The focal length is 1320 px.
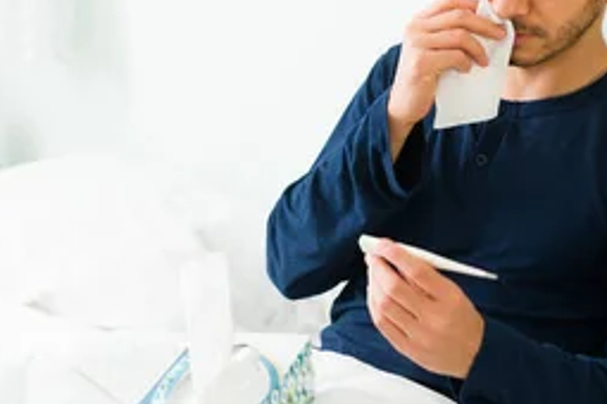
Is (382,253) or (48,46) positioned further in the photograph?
(48,46)

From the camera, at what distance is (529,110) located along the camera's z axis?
150 cm

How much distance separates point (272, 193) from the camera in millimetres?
2074

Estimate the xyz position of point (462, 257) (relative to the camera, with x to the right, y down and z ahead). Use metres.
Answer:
(0.18, 0.06, 1.54)

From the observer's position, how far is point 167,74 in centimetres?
220

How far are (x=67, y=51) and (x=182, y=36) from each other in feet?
0.93

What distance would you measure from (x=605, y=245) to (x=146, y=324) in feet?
2.22

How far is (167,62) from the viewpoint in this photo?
2198 mm

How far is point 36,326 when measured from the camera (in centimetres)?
186

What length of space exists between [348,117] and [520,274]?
1.01 feet

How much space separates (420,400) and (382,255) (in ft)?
0.61

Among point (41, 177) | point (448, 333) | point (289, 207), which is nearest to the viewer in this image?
point (448, 333)

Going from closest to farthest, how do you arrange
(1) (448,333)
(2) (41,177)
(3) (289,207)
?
(1) (448,333)
(3) (289,207)
(2) (41,177)

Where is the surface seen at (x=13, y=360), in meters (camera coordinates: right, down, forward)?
(-0.32, 0.17, 1.44)

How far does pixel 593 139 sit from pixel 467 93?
156mm

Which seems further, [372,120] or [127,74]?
[127,74]

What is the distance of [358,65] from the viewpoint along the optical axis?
74.6 inches

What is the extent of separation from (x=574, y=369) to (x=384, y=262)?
22 cm

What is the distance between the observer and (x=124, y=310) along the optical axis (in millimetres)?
1859

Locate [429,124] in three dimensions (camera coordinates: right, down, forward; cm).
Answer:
(15, -9, 156)

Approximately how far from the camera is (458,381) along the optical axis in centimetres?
147

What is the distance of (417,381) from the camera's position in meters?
1.51

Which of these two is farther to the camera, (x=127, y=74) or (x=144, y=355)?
(x=127, y=74)
